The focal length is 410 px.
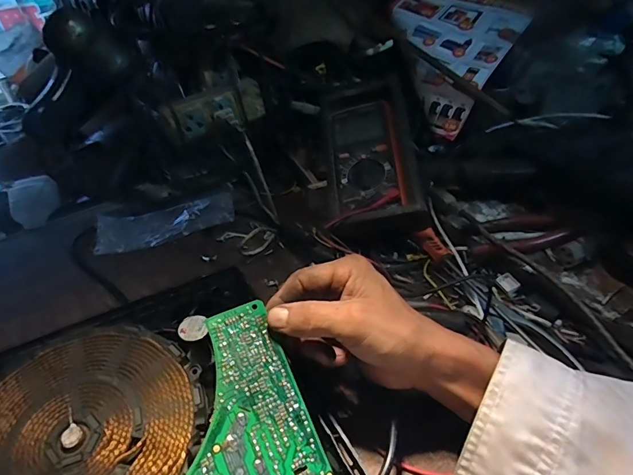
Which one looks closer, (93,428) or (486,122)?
(93,428)

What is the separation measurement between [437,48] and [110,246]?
0.55 m

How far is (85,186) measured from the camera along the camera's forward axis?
1.89 meters

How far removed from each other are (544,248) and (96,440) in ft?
1.48

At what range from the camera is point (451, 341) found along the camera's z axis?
0.29 m

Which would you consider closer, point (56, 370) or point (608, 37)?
point (56, 370)

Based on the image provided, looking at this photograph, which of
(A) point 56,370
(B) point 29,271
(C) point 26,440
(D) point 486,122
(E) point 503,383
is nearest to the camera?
(E) point 503,383

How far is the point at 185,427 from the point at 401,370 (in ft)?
0.53

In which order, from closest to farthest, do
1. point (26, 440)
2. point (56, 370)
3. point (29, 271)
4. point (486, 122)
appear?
point (26, 440) → point (56, 370) → point (29, 271) → point (486, 122)

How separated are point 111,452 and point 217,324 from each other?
0.394 ft

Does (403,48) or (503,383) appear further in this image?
(403,48)

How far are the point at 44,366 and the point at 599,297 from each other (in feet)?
1.63

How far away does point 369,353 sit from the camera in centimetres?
27.8

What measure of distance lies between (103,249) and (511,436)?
18.73 inches

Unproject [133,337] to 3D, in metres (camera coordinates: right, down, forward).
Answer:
(-0.156, 0.085, 0.354)

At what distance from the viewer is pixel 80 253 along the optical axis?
0.52 m

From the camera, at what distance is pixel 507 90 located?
0.65 meters

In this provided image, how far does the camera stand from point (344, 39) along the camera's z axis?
0.66 meters

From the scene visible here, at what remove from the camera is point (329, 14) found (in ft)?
2.25

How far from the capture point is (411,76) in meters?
0.66

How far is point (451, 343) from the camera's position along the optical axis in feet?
0.94

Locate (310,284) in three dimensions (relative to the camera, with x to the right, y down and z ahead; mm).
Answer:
(-4, 35, 306)

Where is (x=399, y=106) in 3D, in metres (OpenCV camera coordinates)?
(0.106, -0.167, 0.529)
